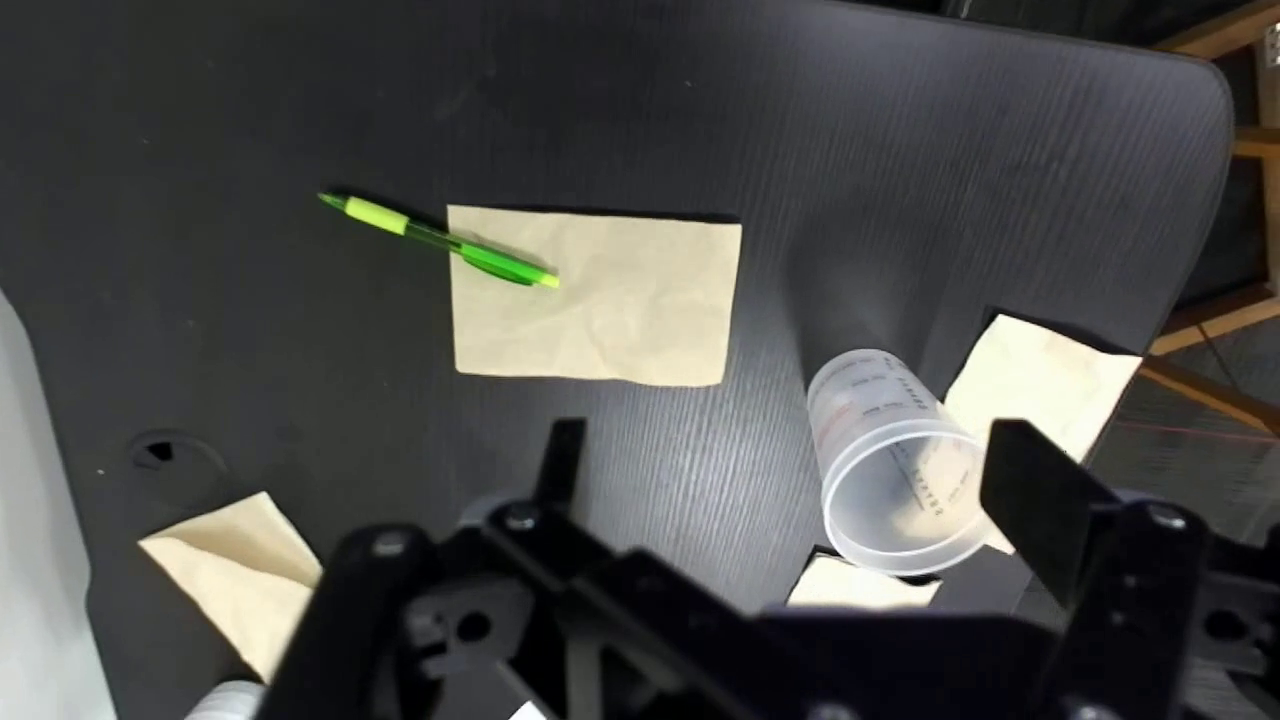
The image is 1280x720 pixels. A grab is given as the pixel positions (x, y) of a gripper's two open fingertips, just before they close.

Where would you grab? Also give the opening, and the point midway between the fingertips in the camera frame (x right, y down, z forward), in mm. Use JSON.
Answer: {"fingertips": [[795, 449], [964, 409]], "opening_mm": 87, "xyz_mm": [120, 35, 378]}

